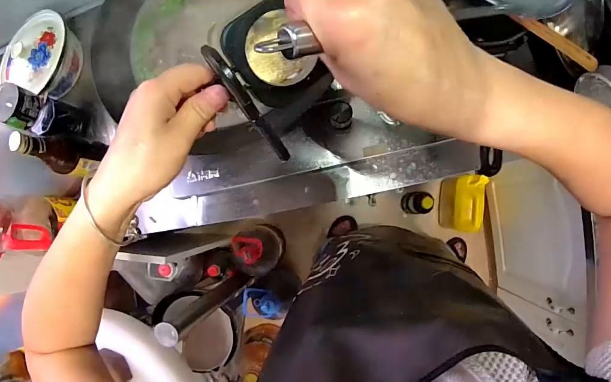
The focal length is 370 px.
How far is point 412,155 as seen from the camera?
0.589 m

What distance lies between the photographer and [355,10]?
14.2 centimetres

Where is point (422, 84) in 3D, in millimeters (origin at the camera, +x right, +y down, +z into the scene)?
(54, -48, 157)

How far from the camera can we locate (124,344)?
0.602 meters

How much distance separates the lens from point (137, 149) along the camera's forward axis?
217mm

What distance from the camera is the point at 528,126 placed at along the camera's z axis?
0.171m

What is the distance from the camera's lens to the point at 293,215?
1348mm

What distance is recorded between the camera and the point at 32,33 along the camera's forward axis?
0.529m

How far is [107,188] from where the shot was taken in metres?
0.217

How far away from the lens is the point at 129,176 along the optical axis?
0.712ft
